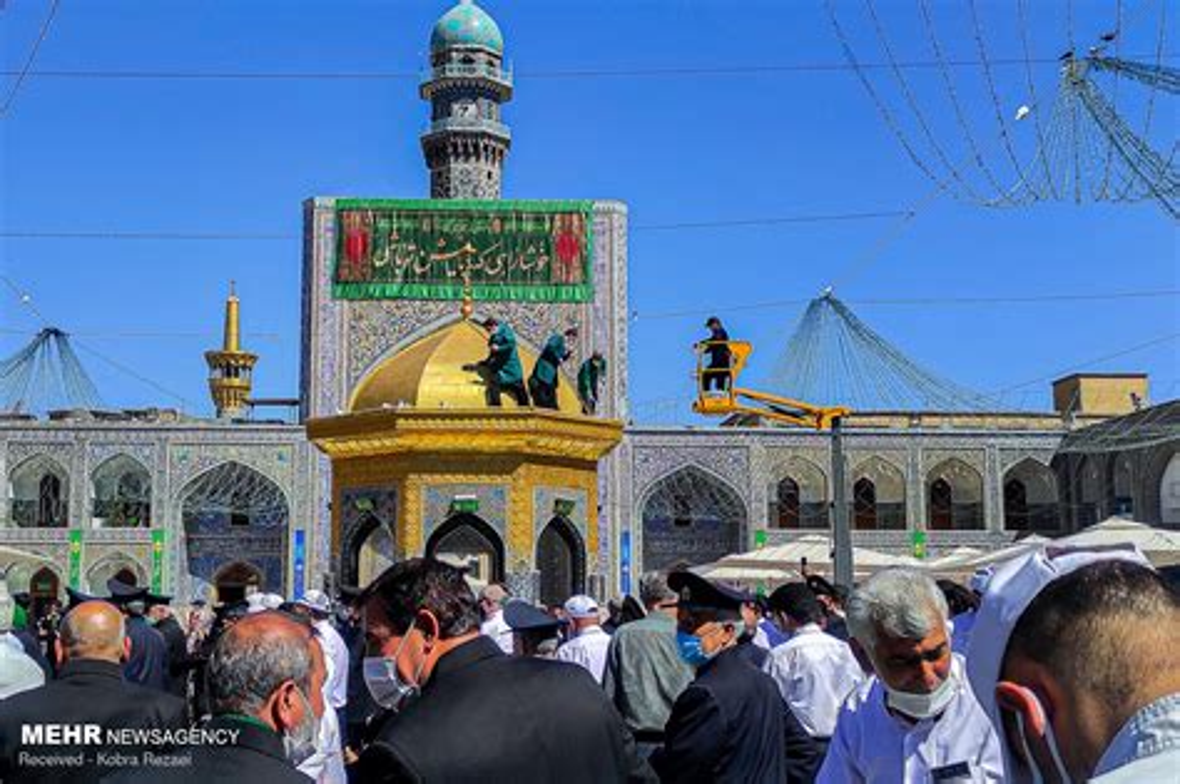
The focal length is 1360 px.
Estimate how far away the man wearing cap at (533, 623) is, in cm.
589.8
